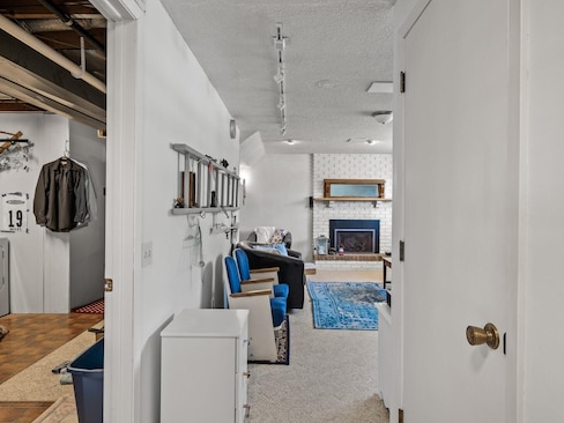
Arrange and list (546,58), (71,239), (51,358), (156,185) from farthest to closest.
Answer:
1. (71,239)
2. (51,358)
3. (156,185)
4. (546,58)

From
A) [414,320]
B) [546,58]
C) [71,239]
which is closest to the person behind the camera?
[546,58]

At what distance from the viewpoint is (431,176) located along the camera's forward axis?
1.49 meters

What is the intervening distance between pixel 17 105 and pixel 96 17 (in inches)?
106

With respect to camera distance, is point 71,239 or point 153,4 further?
point 71,239

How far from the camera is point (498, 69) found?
1.01 m

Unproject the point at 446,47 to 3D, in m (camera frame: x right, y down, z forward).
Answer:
(0.59, -0.59, 1.34)

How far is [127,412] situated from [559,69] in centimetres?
199

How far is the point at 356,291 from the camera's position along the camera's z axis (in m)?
5.74

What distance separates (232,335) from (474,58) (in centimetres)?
157

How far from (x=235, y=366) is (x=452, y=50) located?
170 centimetres

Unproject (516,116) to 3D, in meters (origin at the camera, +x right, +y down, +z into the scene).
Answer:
(0.58, -0.24, 0.93)

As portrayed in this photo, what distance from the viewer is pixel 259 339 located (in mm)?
3156

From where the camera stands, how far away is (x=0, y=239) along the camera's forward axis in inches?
161

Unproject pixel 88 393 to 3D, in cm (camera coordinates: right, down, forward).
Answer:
(-98, 92, 196)

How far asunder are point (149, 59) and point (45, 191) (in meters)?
2.83

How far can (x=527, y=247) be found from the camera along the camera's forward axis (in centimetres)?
90

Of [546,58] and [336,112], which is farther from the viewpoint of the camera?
[336,112]

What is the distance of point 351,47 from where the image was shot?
106 inches

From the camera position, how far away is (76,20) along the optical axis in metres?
2.12

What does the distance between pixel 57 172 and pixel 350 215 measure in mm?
5824

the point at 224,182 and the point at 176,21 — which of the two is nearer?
the point at 176,21

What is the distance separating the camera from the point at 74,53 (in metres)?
2.79
